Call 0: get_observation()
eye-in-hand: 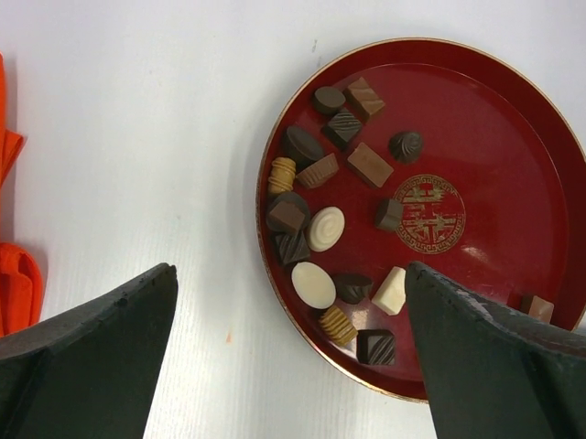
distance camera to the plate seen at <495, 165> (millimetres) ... 360
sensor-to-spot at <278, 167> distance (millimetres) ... 312
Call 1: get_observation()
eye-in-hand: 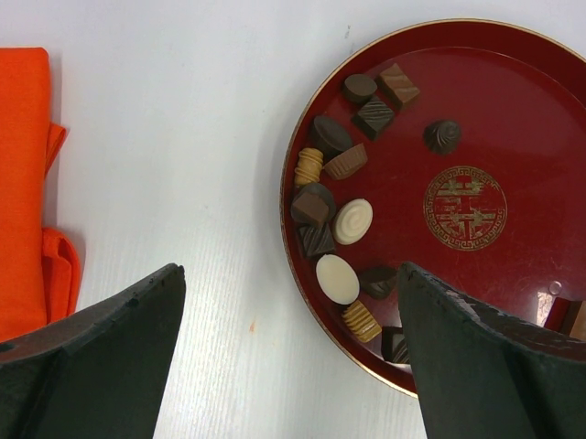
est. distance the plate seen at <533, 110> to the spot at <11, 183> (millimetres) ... 424
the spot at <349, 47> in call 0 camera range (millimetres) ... 356
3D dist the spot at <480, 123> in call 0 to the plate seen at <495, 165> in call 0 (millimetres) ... 41
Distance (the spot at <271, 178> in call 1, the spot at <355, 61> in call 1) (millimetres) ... 115
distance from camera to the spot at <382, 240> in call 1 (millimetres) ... 317
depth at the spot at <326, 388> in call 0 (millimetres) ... 311
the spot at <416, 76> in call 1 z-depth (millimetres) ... 333
